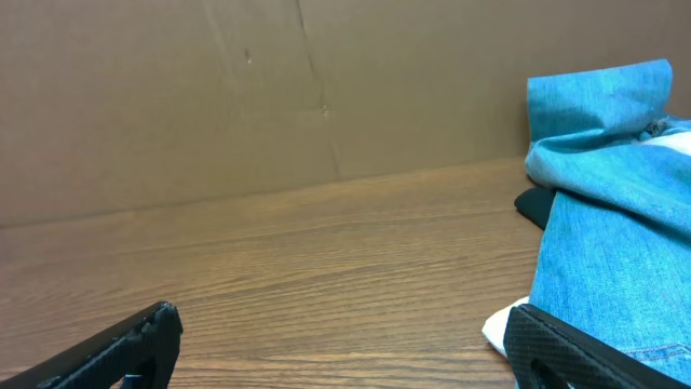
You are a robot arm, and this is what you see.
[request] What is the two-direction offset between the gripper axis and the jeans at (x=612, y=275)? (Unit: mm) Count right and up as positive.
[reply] (227, -113)
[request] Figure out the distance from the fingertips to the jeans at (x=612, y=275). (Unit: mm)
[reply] 303
